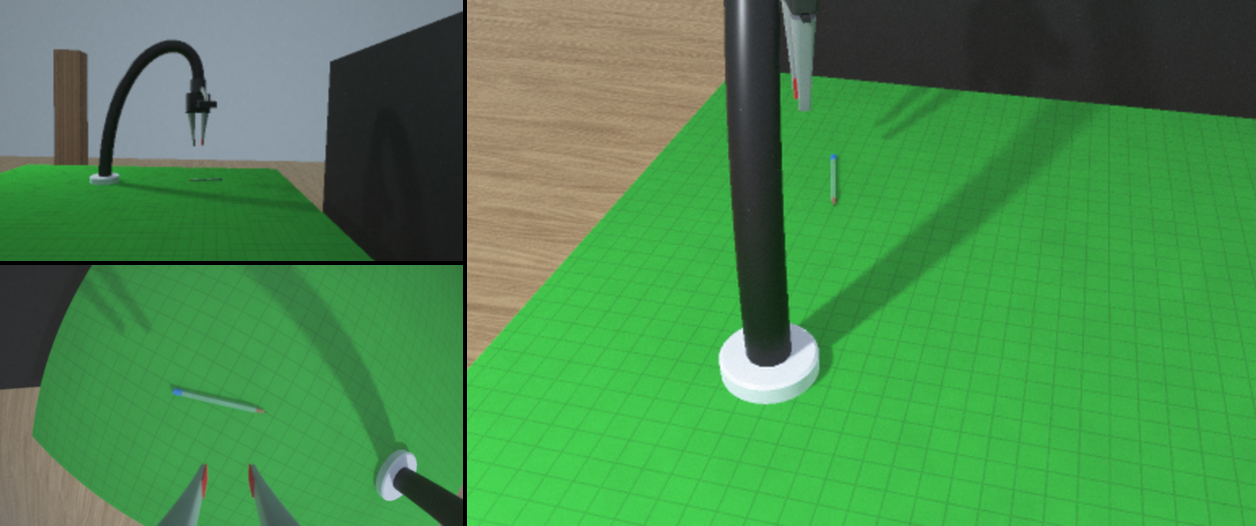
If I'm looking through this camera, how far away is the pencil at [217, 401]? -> roughly 0.240 metres
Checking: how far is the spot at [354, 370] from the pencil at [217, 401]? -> roughly 0.190 metres
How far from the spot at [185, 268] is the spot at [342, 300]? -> roughly 0.224 metres
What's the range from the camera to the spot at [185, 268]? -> roughly 0.233 metres
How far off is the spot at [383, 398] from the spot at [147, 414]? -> roughly 0.340 metres
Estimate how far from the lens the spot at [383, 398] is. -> roughly 0.246 metres
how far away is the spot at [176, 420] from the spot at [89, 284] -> roughly 0.261 metres
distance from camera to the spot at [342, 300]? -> roughly 0.236 metres
